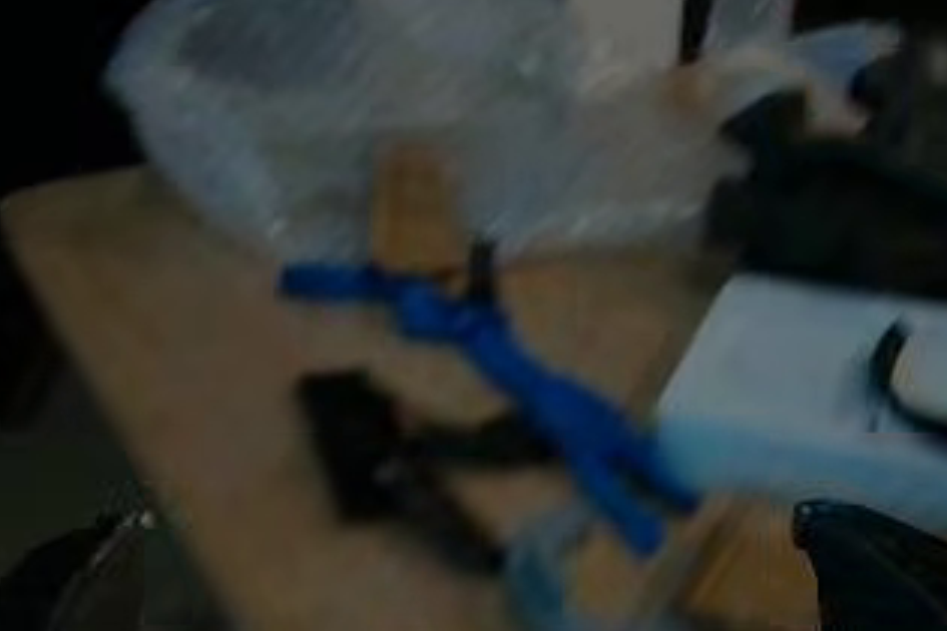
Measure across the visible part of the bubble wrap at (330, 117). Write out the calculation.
Real span ≈ 25.1 cm
Opposite edges: (130, 117), (674, 117)
Apparent span = 674 - 130 = 544 px
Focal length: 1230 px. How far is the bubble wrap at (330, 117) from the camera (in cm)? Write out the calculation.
Distance from the camera = focal length * real span / apparent span = 1230 * 25.1 / 544 = 56.8 cm
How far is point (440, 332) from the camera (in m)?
0.471
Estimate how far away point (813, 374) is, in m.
0.389
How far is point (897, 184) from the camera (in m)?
0.444
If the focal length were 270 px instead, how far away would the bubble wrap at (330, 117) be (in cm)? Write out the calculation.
Distance from the camera = focal length * real span / apparent span = 270 * 25.1 / 544 = 12.5 cm
